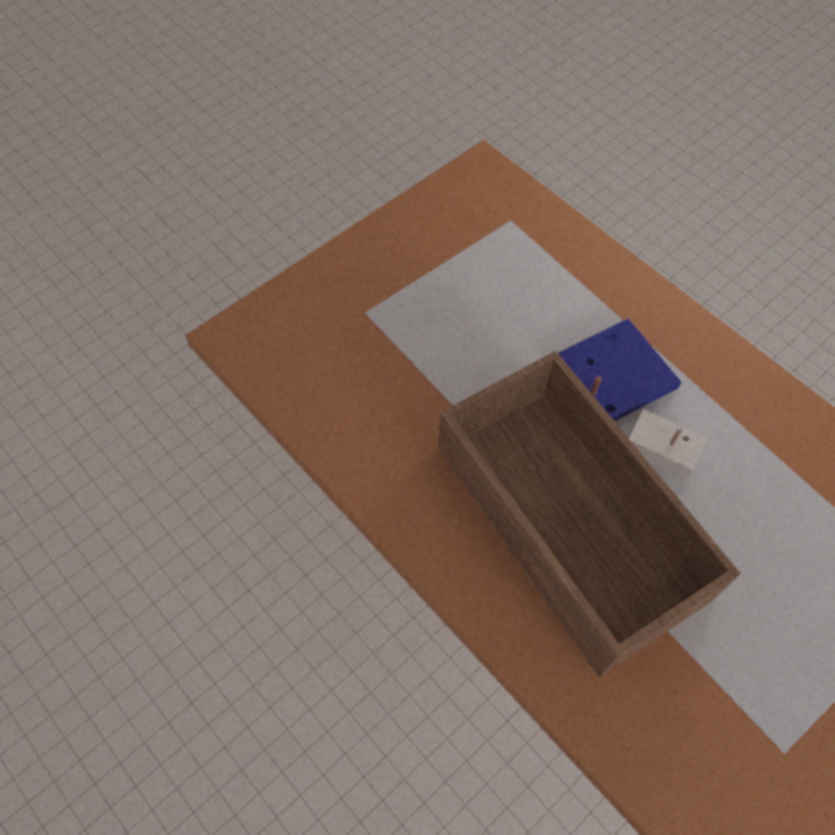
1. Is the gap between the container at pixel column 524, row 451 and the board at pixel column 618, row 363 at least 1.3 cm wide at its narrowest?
Yep.
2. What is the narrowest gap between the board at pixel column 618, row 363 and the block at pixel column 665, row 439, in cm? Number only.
1.1
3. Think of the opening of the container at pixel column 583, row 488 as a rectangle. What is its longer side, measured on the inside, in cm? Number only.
28.4
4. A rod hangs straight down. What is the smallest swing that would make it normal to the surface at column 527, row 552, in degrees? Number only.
90
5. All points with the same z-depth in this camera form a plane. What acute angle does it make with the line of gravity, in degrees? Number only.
61
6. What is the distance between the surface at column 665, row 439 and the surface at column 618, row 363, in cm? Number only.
11.5
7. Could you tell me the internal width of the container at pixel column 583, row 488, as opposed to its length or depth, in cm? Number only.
13.4
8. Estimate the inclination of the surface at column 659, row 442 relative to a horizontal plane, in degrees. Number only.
0
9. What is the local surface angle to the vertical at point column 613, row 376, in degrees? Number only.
90
